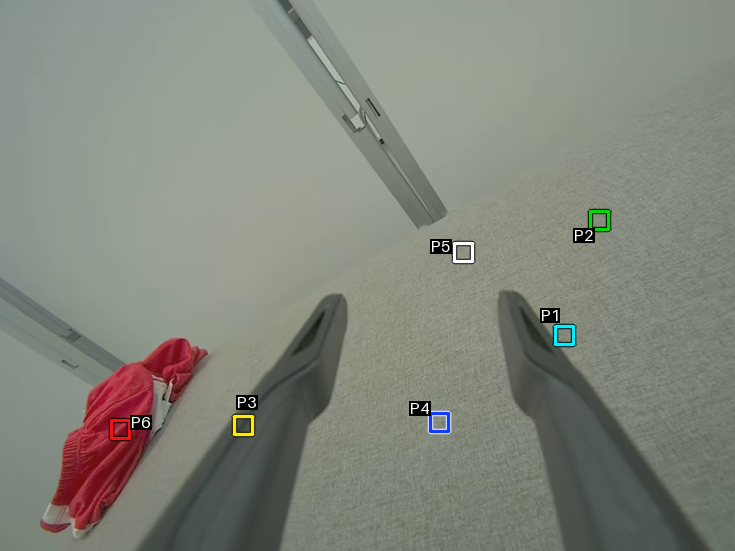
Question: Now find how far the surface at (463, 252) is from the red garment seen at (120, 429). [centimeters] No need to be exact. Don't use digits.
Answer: forty-six centimetres

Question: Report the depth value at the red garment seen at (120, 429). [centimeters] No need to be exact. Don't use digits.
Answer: forty-eight centimetres

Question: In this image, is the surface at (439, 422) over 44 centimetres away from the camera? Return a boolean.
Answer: false

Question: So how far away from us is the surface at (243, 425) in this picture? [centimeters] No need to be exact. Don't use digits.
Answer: seven centimetres

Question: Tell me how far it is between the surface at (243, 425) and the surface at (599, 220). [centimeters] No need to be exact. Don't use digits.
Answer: twenty-nine centimetres

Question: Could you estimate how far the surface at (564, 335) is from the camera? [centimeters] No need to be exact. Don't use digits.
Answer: twenty-two centimetres

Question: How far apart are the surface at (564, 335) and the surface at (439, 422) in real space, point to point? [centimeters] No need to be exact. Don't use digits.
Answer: nine centimetres

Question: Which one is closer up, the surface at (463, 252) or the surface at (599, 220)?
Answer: the surface at (599, 220)

